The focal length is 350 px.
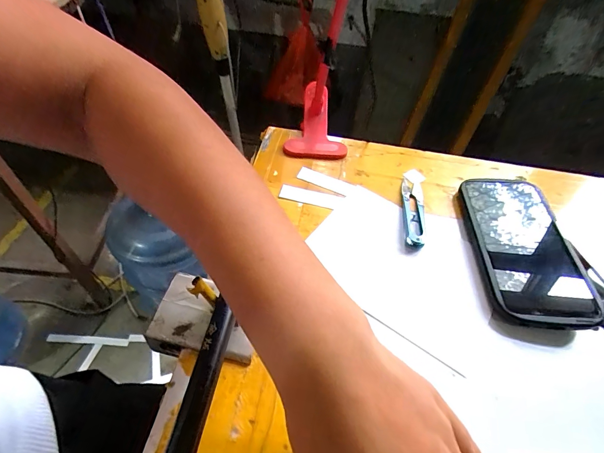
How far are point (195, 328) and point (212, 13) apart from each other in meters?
1.029

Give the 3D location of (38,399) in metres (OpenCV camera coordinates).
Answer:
(-0.272, 0.178, 0.348)

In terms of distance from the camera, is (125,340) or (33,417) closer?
(33,417)

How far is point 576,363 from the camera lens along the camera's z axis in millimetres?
269

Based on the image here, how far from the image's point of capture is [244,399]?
9.19 inches

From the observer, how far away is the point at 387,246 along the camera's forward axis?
1.085ft

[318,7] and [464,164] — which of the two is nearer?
[464,164]

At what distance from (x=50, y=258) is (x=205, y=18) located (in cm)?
96.1

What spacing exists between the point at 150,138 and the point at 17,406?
322 millimetres

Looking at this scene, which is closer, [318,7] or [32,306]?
[32,306]

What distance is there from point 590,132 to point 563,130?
0.280 feet

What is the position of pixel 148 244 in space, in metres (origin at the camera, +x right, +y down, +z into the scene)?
(-0.345, 0.040, 0.764)

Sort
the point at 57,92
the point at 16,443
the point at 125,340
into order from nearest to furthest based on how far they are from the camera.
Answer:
1. the point at 57,92
2. the point at 16,443
3. the point at 125,340

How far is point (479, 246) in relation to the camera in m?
0.339

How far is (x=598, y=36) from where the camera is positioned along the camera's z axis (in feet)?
3.508

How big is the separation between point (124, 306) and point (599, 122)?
1746 millimetres

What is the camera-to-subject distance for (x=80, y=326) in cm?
96.5

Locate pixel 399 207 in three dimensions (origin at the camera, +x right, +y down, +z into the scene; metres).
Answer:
(0.101, -0.020, 0.361)

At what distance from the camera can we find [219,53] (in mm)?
1055

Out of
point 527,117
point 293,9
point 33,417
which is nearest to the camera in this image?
point 33,417

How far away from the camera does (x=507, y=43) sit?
3.699 ft

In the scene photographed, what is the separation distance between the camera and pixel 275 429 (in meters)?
0.224

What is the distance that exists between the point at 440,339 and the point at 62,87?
30.5 cm
